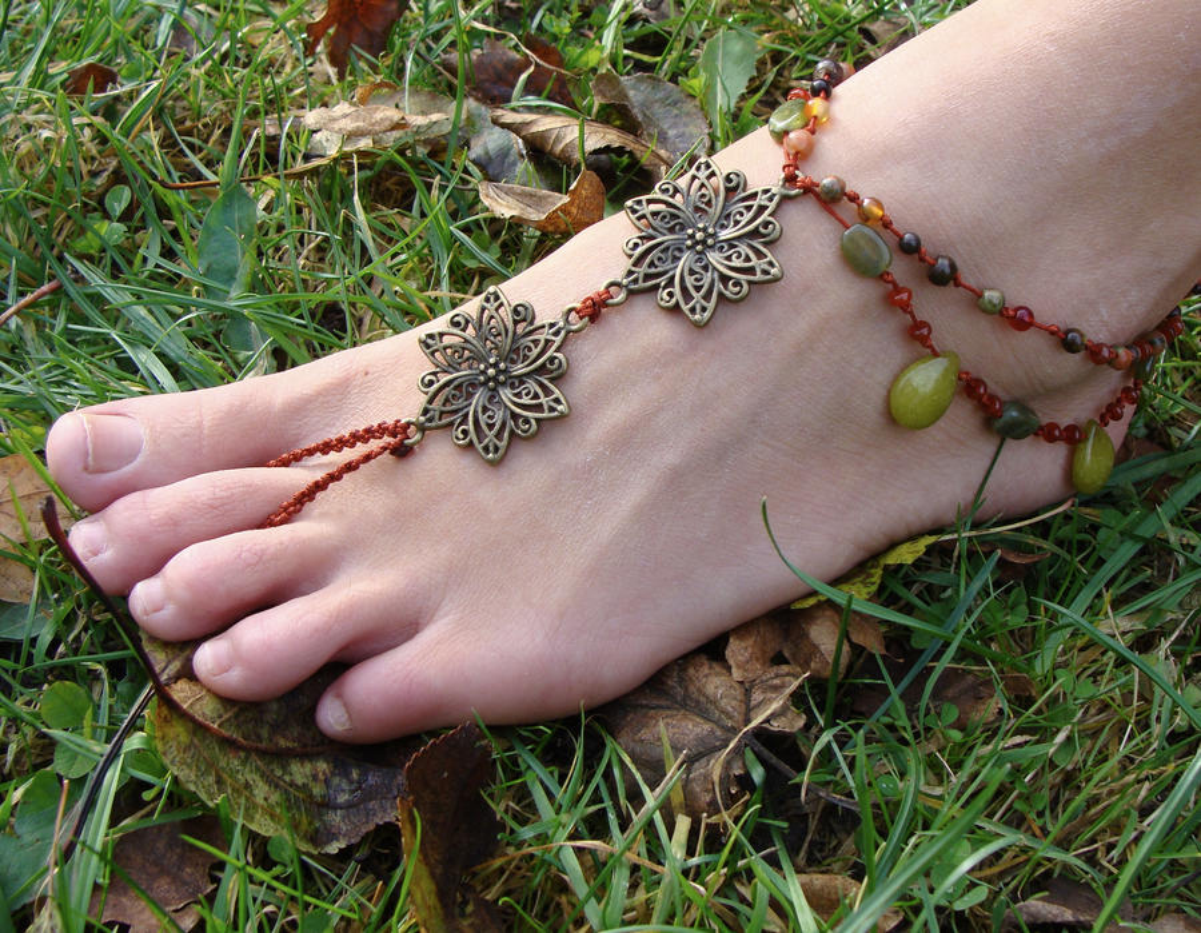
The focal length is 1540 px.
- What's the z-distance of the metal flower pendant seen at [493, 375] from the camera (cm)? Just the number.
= 31.4
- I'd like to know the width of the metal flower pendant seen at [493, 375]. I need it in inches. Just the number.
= 1.3
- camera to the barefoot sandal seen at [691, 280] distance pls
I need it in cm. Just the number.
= 30.9
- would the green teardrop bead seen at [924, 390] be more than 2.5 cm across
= no
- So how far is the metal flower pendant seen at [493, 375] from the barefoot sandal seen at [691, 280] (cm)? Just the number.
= 4.5
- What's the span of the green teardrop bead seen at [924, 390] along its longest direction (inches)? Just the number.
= 0.7
